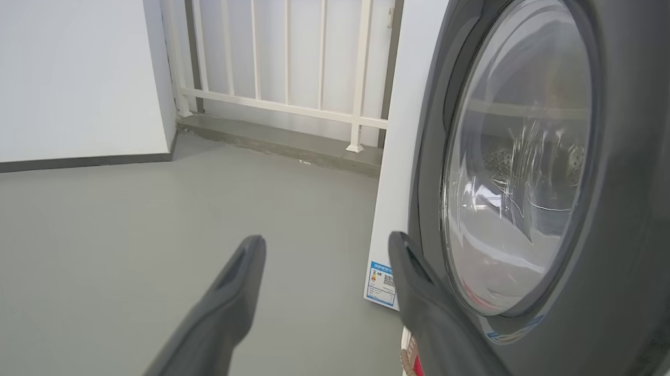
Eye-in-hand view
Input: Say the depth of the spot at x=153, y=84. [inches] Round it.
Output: 52 in
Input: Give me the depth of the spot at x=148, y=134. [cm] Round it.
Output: 141 cm
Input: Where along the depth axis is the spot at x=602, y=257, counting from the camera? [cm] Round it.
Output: 16 cm
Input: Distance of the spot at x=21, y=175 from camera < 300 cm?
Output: yes
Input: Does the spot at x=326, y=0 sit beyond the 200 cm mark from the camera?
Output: no
